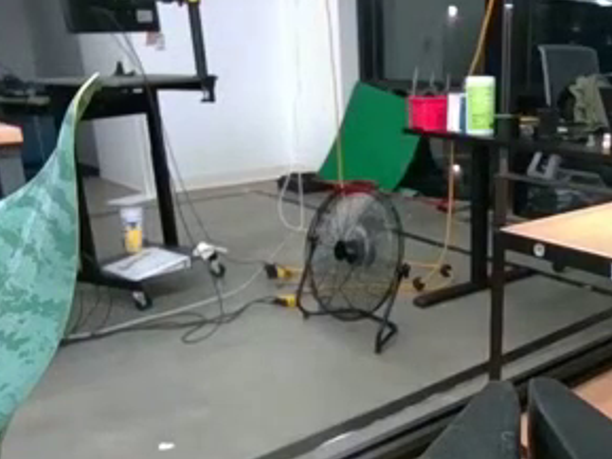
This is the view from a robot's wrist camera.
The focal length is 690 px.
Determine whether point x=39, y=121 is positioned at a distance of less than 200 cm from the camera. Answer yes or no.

No.

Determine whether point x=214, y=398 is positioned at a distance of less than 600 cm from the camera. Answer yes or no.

Yes.

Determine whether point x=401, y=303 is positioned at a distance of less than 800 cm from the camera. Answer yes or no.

Yes.

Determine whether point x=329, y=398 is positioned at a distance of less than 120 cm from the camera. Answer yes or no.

No.

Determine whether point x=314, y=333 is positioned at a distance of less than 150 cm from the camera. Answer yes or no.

No.

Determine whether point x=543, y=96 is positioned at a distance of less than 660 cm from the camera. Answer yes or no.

Yes.

